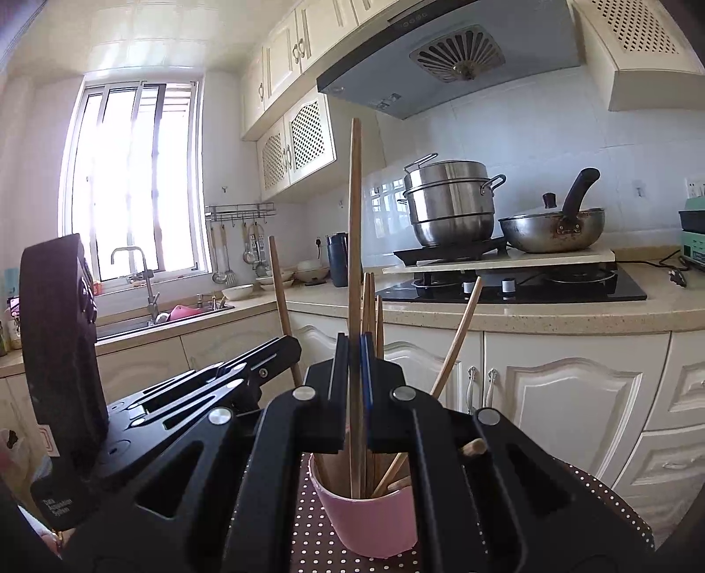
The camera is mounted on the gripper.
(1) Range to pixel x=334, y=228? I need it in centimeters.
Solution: 150.9 cm
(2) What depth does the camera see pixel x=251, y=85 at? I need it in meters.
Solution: 1.212 m
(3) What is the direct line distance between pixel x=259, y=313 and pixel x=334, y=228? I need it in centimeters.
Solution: 74.7 cm
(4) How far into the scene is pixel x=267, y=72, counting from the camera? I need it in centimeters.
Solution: 107.4 cm
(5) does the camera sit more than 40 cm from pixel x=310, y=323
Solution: yep
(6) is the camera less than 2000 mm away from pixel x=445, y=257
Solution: yep
